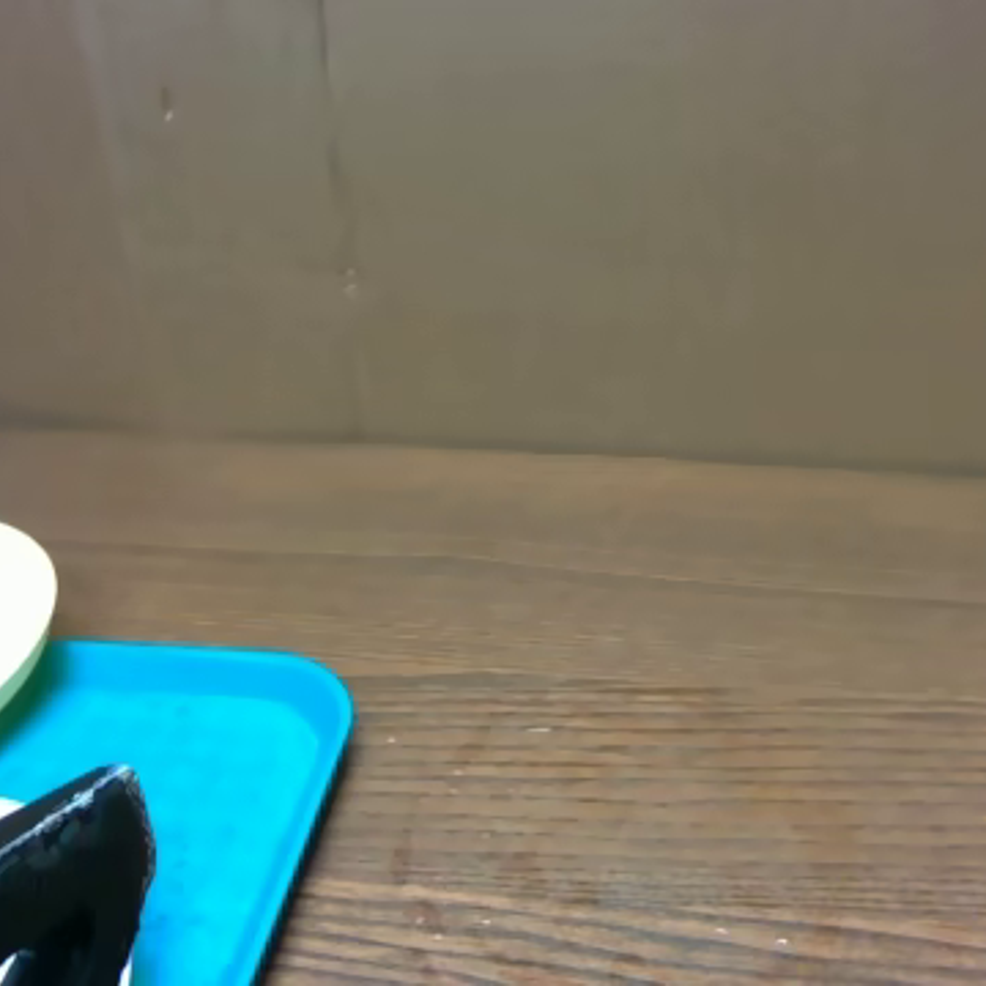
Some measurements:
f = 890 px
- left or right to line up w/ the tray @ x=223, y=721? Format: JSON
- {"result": "left"}
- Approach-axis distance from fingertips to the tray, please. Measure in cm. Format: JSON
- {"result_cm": 22.1}
